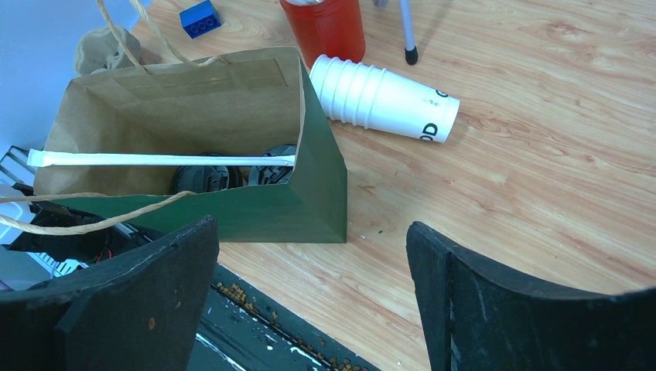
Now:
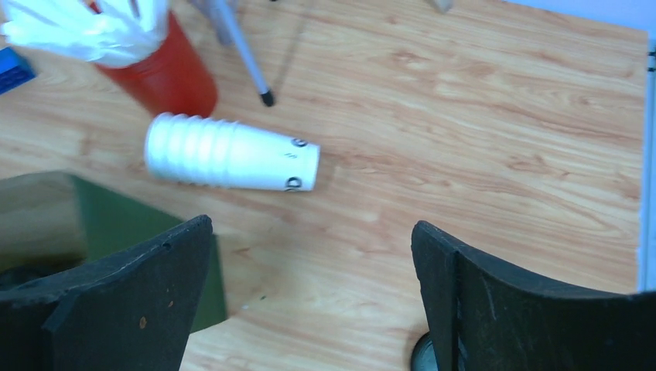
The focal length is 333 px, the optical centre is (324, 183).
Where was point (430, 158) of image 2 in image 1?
[574, 131]
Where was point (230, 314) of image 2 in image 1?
[348, 240]
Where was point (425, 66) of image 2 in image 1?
[583, 39]
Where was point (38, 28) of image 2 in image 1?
out of view
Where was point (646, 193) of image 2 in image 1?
out of view
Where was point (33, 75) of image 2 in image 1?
[220, 23]
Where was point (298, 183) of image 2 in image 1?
[435, 131]
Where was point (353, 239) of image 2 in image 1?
[476, 196]
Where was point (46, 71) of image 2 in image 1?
[228, 21]
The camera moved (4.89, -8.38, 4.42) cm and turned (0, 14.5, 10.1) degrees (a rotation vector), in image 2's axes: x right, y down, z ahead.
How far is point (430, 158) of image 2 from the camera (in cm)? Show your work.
Match in image 1: (574, 131)
Lens distortion: small
Without the rotation = (574, 131) rotated by (0, -14.5, -10.1) degrees = (451, 107)
Disparity in y = 107 - 158 = -51 px
Pixels from centre = 107 - 183 = -76 px
Depth = (focal length * move down - pixels from centre * move ahead) / disparity = (333 * (-8.38) - (-76) * 4.42) / (-51) = (-2790.54 - (-335.92)) / (-51) = -2454.62 / (-51) = 48.1 cm
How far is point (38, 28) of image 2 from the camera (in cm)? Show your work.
Match in image 1: out of view, so can't triangulate
Depth by eye: about 29.3 cm
